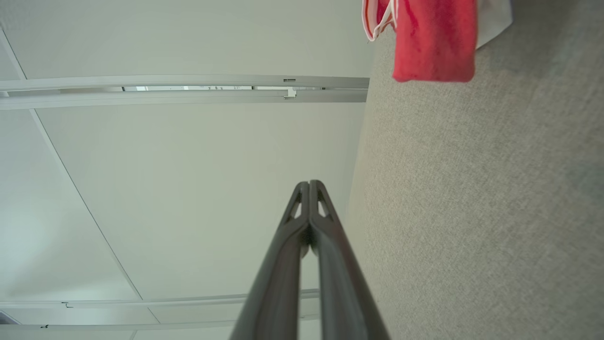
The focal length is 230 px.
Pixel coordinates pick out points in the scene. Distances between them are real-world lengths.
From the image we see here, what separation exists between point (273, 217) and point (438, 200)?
2.368ft

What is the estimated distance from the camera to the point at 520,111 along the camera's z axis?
0.121m

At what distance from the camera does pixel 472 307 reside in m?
0.153

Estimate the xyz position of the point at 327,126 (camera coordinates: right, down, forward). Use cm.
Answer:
(8.0, -12.9, 69.1)

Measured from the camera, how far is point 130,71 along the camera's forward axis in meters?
0.587

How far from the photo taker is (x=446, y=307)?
0.177 m

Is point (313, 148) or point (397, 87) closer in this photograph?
point (397, 87)

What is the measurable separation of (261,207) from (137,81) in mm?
522

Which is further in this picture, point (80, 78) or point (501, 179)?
point (80, 78)

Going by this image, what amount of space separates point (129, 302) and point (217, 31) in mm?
1255

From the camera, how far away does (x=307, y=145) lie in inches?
28.23

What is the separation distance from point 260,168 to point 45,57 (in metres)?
0.631

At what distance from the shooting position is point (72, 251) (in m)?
0.905

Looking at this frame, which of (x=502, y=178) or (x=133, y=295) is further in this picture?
(x=133, y=295)

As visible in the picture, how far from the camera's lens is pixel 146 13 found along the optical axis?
524 millimetres

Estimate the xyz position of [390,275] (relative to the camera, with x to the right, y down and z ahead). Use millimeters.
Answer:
(106, 125, 273)

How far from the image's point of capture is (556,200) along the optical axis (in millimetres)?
104

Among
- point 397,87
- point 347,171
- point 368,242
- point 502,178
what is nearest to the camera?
point 502,178

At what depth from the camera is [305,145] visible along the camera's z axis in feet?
2.350

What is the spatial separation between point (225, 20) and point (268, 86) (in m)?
0.178

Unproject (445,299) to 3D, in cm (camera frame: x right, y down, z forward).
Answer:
(11.4, 10.2, 17.8)

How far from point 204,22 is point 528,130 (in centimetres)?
63.9

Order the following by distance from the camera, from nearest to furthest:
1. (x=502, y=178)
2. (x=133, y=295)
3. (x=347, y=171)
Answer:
1. (x=502, y=178)
2. (x=347, y=171)
3. (x=133, y=295)
